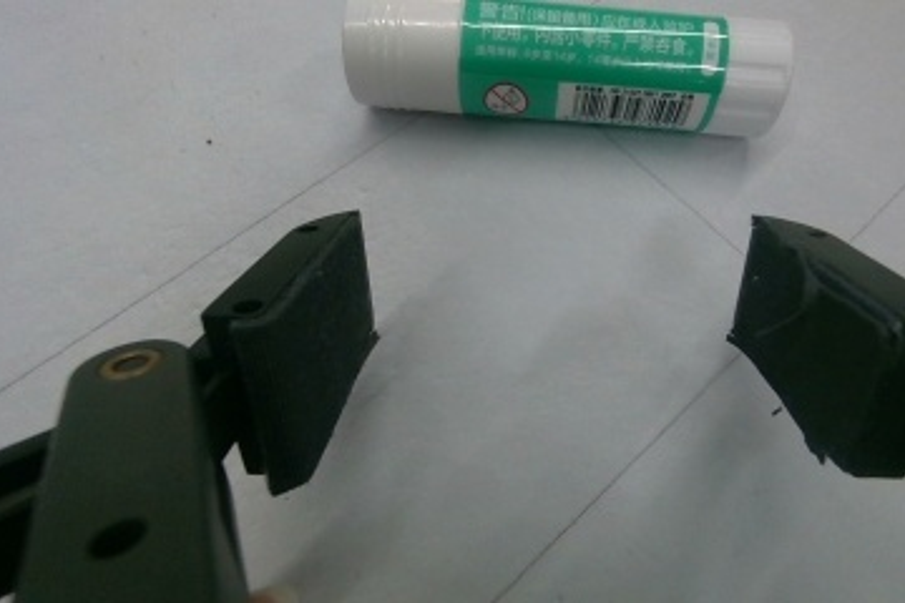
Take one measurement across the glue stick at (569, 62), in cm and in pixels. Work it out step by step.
Physical size: about 9.6 cm
Edges: (344, 44), (790, 80)
Size in the image = sqrt((790 - 344)^2 + (80 - 44)^2) = 447 px
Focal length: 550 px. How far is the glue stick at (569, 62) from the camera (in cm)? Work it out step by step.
Depth = focal length * physical size / size in the image = 550 * 9.6 / 447 = 11.8 cm
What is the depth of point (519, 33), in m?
0.115
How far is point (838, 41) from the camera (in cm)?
14.7
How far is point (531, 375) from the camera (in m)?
0.113
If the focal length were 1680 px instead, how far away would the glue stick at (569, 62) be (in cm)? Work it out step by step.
Depth = focal length * physical size / size in the image = 1680 * 9.6 / 447 = 36.1 cm
